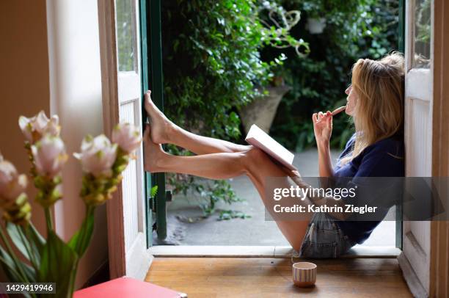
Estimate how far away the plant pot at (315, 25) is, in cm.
662.5
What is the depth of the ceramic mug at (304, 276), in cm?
245.1
